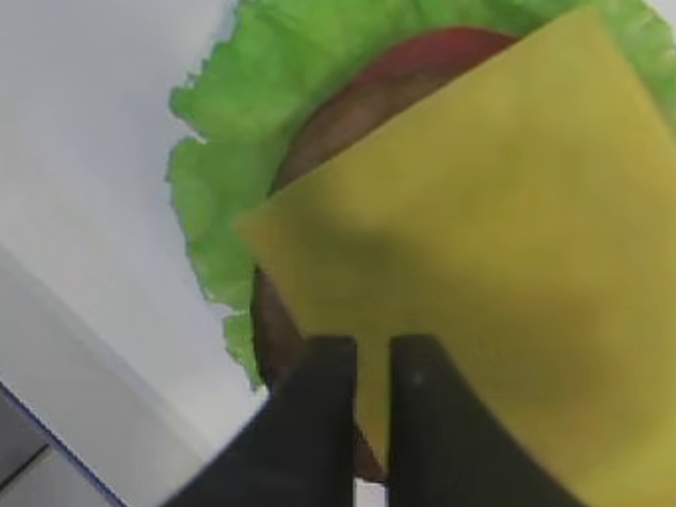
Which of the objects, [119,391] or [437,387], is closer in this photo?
[437,387]

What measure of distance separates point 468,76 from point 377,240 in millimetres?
37

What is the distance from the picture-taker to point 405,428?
9.7 cm

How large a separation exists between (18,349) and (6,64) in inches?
2.97

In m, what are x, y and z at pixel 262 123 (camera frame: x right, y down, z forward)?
(-0.017, -0.030, 0.219)

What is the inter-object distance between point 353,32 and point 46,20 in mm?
94

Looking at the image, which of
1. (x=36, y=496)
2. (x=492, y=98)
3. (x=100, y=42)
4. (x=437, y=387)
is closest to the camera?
(x=437, y=387)

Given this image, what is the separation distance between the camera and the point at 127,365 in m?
0.263

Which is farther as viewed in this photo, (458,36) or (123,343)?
(123,343)

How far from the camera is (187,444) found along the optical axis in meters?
0.260

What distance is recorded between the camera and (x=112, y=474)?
24.7 cm

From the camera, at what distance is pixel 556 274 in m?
0.184

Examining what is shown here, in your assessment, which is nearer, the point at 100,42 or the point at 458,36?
the point at 458,36

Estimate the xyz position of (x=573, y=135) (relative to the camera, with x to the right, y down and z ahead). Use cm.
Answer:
(4.4, -2.2, 17.8)

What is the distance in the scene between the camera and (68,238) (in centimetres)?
26.2

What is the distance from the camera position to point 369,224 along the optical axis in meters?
0.190

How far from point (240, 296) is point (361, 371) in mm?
43

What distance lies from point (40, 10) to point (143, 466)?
12.1 centimetres

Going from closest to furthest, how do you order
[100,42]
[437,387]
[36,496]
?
[437,387] < [100,42] < [36,496]

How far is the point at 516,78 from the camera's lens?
0.180m

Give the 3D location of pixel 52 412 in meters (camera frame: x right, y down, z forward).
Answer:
(-0.072, 0.040, 0.250)

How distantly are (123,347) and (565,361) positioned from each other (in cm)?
12.7

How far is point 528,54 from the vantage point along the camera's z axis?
179 millimetres
